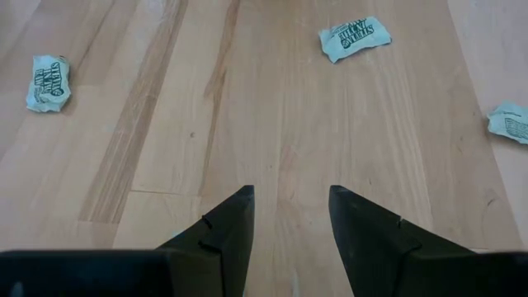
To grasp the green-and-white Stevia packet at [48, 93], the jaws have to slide left.
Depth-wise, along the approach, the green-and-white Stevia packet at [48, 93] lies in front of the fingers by 4.0 inches.
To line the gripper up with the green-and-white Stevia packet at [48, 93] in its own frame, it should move 6.7 inches left and 1.0 inches up.
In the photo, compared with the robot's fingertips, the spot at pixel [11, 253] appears lower.
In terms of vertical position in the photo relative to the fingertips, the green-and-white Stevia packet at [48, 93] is further up.
